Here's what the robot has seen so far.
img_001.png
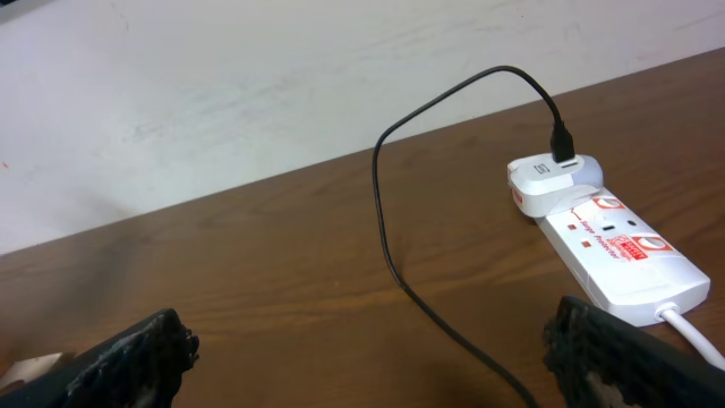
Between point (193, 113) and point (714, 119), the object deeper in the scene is point (193, 113).
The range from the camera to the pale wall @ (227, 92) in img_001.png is fifty-six centimetres.
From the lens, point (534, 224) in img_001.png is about thirty-four centimetres away.
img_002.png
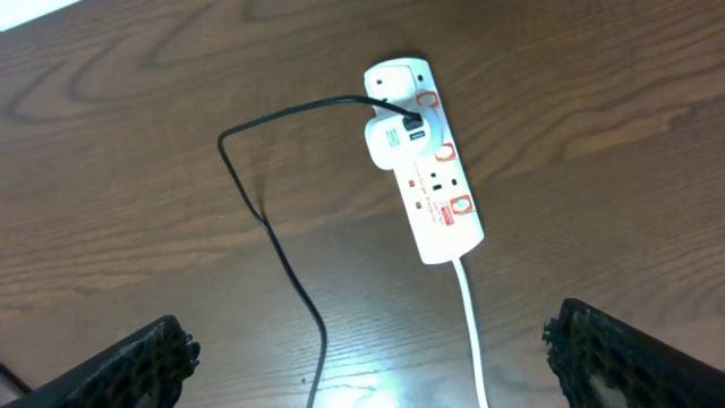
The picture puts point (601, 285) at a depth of thirty-six centimetres.
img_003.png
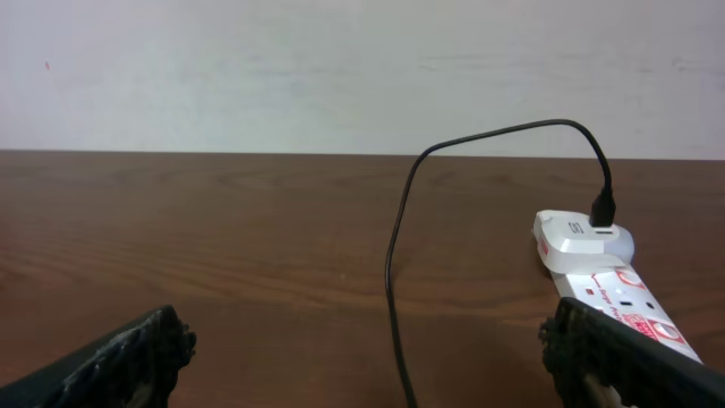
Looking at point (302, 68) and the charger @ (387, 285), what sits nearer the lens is the charger @ (387, 285).
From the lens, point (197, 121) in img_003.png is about sixty-five centimetres away.
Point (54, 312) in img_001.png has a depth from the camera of forty-nine centimetres.
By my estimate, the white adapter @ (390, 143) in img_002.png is thirty-four centimetres from the camera.
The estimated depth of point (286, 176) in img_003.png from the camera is fifty-seven centimetres.
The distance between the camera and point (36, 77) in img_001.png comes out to fifty-six centimetres.
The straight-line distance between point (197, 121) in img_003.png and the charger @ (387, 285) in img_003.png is forty-nine centimetres.
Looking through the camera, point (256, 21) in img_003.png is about fifty-five centimetres away.
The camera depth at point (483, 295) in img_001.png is thirty centimetres.
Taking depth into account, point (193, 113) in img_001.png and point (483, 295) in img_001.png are fifty-one centimetres apart.
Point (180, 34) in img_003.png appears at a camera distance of fifty-eight centimetres.
